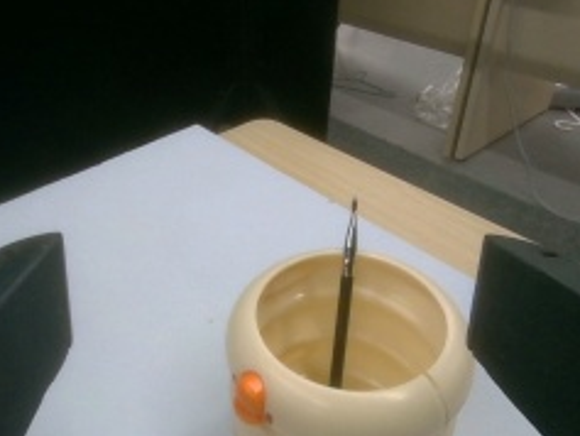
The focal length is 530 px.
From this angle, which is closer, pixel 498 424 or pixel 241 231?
pixel 498 424

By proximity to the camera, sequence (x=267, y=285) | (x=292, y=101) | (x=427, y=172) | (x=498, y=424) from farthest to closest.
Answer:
(x=427, y=172) > (x=292, y=101) > (x=498, y=424) > (x=267, y=285)

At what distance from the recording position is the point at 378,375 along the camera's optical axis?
0.304 metres

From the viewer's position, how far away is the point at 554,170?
1.887 metres

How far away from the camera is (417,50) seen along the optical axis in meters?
2.725

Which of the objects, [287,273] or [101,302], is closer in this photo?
[287,273]

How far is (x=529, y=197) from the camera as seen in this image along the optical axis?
1759 mm

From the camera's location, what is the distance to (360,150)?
6.425ft

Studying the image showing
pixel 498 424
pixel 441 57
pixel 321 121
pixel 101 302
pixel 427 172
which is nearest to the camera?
pixel 498 424

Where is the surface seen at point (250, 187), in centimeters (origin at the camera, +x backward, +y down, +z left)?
(-48.7, -2.8, 3.7)

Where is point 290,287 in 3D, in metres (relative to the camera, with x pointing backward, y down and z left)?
(-0.264, 0.034, 0.001)

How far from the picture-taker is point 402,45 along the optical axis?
2.769 metres

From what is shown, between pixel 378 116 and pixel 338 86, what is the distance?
0.313 metres

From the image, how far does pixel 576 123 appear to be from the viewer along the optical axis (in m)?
2.161

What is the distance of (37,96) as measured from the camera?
0.832 meters

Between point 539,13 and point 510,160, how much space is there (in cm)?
51.5

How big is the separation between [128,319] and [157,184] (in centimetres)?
16.7

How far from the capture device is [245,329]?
0.726 feet

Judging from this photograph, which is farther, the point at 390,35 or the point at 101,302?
the point at 390,35

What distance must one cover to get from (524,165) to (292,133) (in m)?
1.511

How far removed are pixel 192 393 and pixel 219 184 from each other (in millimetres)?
225

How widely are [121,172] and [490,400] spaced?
14.29 inches

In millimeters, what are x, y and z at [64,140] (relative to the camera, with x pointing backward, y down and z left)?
(-912, -139, 403)
